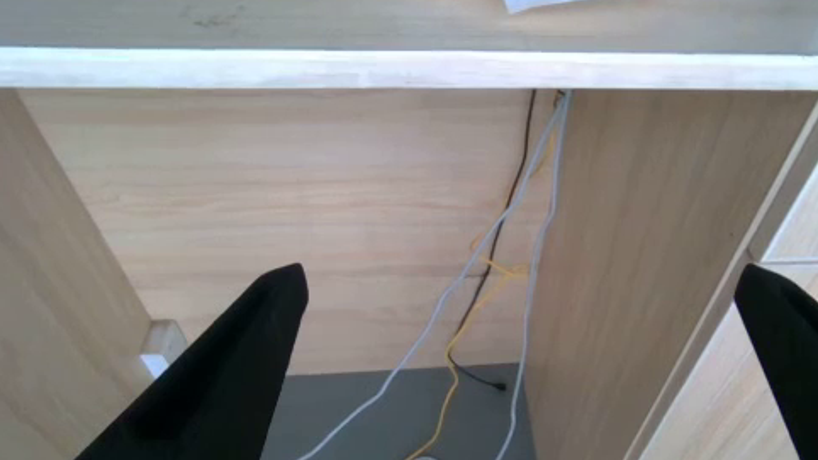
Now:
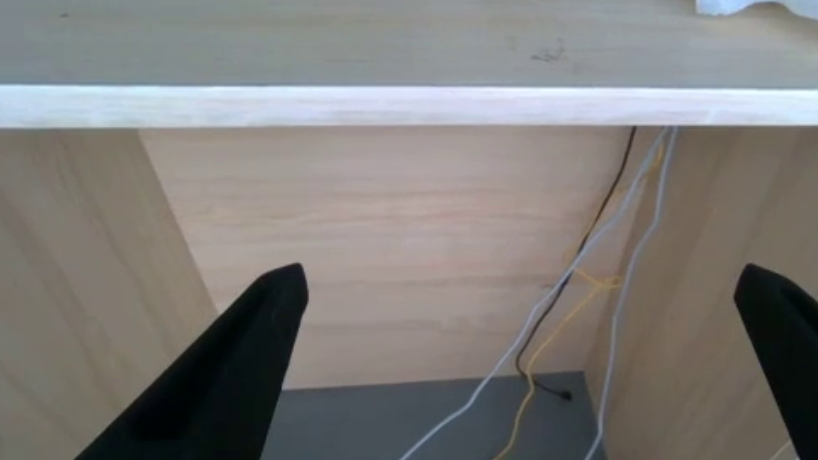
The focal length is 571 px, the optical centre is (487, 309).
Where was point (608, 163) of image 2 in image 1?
[511, 152]
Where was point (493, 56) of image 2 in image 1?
[158, 22]
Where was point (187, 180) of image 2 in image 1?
[90, 167]
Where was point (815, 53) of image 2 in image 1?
[500, 18]
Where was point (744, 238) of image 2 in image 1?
[613, 223]
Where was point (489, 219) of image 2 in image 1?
[398, 208]
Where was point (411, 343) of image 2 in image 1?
[340, 333]
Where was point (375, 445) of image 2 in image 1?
[305, 433]
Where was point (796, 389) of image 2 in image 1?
on the gripper
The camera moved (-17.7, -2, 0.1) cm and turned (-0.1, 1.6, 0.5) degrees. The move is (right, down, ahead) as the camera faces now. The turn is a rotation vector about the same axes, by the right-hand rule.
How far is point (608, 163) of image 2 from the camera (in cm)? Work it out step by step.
Same point in image 1: (511, 152)
Lens distortion: small
Without the rotation = (511, 152) rotated by (0.1, -1.6, -0.5) degrees = (494, 151)
Parallax in x = 494 - 608 = -114 px
Pixels from centre = 494 - 487 = 7 px
Depth = (focal length * move right - pixels from centre * move ahead) / parallax = (571 * (-17.7) - 7 * 0.1) / (-114) = (-10106.7 - 0.7) / (-114) = -10107.4 / (-114) = 88.7 cm
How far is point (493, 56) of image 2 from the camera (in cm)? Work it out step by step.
Same point in image 1: (158, 22)
Lens distortion: small
Without the rotation = (158, 22) rotated by (0.1, -1.6, -0.5) degrees = (134, 19)
Parallax in x = 134 - 493 = -359 px
Pixels from centre = 134 - 487 = -353 px
Depth = (focal length * move right - pixels from centre * move ahead) / parallax = (571 * (-17.7) - (-353) * 0.1) / (-359) = (-10106.7 - (-35.3)) / (-359) = -10071.4 / (-359) = 28.1 cm
